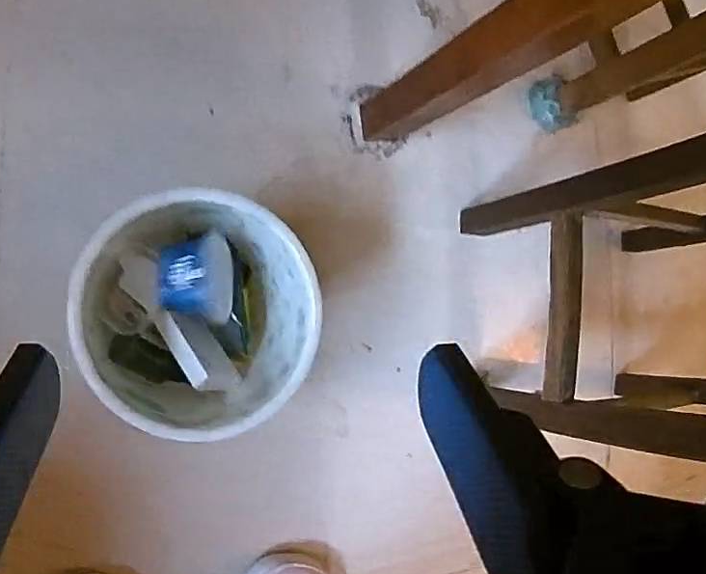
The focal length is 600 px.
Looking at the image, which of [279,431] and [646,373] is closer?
[279,431]

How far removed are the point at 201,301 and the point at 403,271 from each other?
27.4 centimetres

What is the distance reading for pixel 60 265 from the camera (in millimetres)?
528

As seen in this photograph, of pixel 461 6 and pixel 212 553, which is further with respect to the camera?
pixel 461 6

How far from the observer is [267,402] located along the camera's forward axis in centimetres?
42.5

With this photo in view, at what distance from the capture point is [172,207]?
414 mm

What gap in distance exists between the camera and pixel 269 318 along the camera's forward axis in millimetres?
514

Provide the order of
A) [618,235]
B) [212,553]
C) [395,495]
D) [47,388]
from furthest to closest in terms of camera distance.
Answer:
[618,235]
[395,495]
[212,553]
[47,388]

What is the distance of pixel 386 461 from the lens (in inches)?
26.12

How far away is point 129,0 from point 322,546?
648 mm

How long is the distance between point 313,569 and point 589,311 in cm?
49.5

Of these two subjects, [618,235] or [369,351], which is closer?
[369,351]

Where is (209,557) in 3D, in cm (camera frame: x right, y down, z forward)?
(-14.1, 29.7, 58.3)

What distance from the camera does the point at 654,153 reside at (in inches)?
16.89

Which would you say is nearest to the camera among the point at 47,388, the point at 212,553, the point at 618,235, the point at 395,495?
the point at 47,388

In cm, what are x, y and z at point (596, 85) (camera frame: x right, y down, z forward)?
(30.8, -23.1, 65.5)

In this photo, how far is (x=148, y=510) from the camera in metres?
0.558

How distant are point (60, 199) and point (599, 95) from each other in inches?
24.76

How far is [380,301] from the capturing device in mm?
662

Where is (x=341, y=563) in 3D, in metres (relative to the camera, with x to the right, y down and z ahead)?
(0.000, 0.325, 0.643)

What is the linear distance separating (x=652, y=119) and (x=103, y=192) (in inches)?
33.17

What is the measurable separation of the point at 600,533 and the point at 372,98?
60.1cm

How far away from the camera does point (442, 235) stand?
0.696 m
